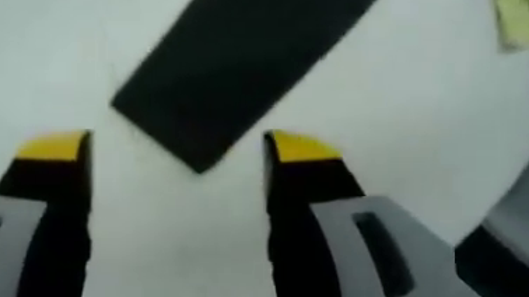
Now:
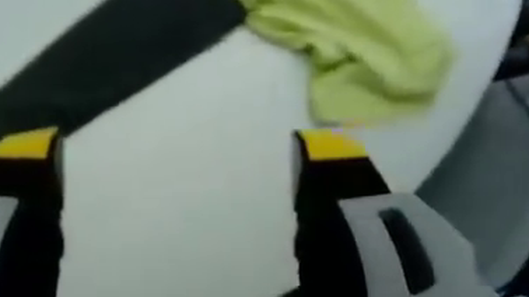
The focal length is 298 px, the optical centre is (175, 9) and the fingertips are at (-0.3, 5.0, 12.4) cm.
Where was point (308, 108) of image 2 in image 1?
[497, 29]
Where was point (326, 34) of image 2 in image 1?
out of view
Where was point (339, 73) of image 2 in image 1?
out of view
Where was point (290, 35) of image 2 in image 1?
out of view
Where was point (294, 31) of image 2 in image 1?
out of view
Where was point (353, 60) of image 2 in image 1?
out of view
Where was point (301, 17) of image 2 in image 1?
out of view
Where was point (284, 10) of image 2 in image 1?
out of view
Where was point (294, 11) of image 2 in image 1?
out of view
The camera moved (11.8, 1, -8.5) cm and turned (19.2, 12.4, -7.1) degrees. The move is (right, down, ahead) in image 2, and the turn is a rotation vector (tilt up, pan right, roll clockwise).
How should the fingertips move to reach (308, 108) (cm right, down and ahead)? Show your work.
Match in image 1: (497, 29)
Lens distortion: too large to triangulate
Estimated depth ≈ 27.0 cm
Right of the camera ≈ 13.5 cm
Down from the camera ≈ 10.1 cm
From the fingertips = (right, down, depth) - fingertips = (13.5, 10.1, 27.0) - (-0.3, 5.0, 12.4) = (13.8, 5.1, 14.6) cm
Would closing now pinch that exact spot? no
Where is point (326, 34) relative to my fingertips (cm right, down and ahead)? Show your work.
Match in image 1: out of view, so can't triangulate
Estimated depth ≈ 30.4 cm
Right of the camera ≈ 17.0 cm
Down from the camera ≈ 2.8 cm
From the fingertips = (right, down, depth) - fingertips = (17.0, 2.8, 30.4) - (-0.3, 5.0, 12.4) = (17.3, -2.2, 18.0) cm
Would closing now pinch that exact spot? no
